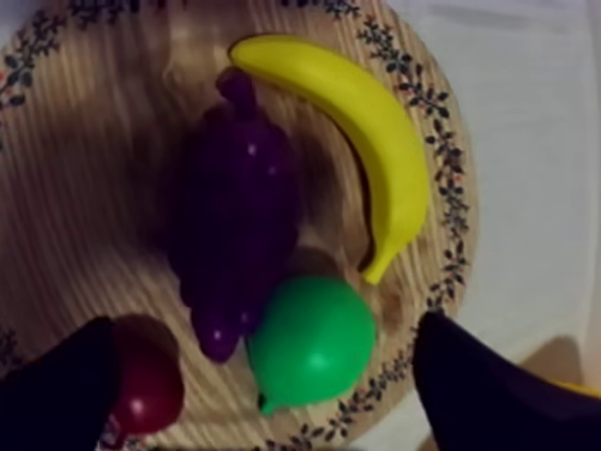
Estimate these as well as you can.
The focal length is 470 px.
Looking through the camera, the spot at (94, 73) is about 0.193m away.
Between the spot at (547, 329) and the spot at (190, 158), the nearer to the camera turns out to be the spot at (190, 158).
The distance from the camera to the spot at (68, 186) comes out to 0.199m.
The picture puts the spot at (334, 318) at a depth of 0.203m.
